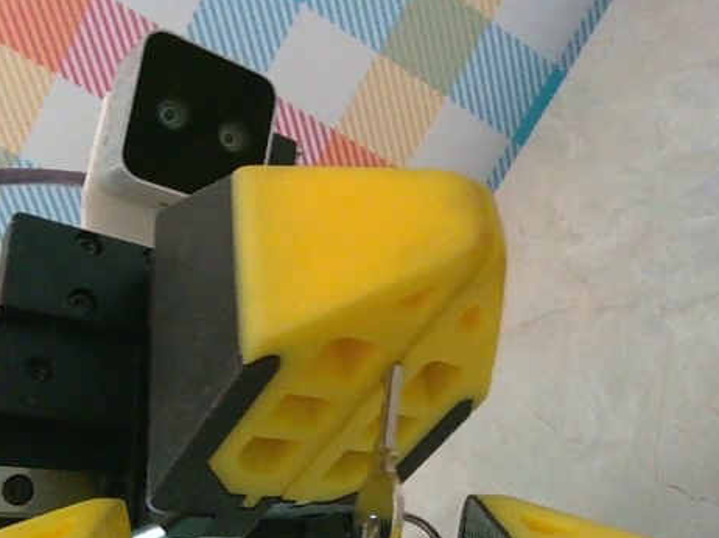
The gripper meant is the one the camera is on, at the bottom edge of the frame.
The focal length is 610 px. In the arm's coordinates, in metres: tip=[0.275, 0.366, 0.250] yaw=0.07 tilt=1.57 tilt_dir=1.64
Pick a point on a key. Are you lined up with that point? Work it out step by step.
Key: at (388, 420)
Where the gripper would land if lowered vertically: right of the picture
Error right in the picture: about 0.018 m (measured parallel to the ground, though from here the point appears left of the landing spot)
Error up in the picture: about 0.012 m
Picture right, in the arm's axes = (cos(yaw), sin(yaw)) = (cos(0.07), sin(0.07)) = (0.998, 0.070)
Picture up, in the arm's axes = (-sin(yaw), cos(yaw)) = (-0.070, 0.998)
Move = error right * picture right + error up * picture up = 0.018 * (0.998, 0.070) + 0.012 * (-0.070, 0.998) = (0.017, 0.013) m
Target = tip + move = (0.275, 0.366) + (0.017, 0.013) = (0.292, 0.379) m
Distance to move = sqrt(0.017^2 + 0.013^2) = 0.021 m
Lined up (within 0.02 m)? 0.021 >= 0.02, so no
